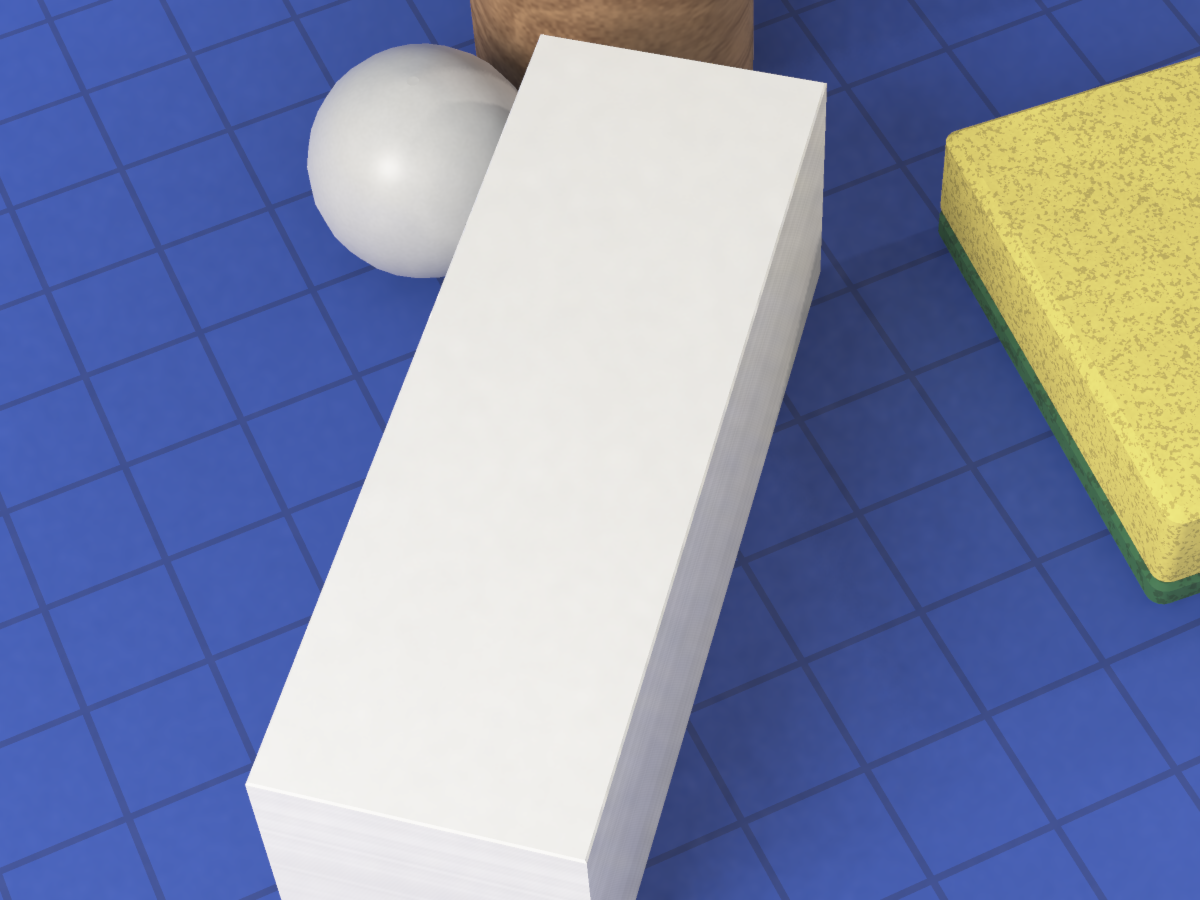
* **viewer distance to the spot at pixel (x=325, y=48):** 546 millimetres
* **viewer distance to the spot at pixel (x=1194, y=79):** 493 millimetres
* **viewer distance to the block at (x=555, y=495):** 417 millimetres
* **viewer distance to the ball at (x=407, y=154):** 477 millimetres
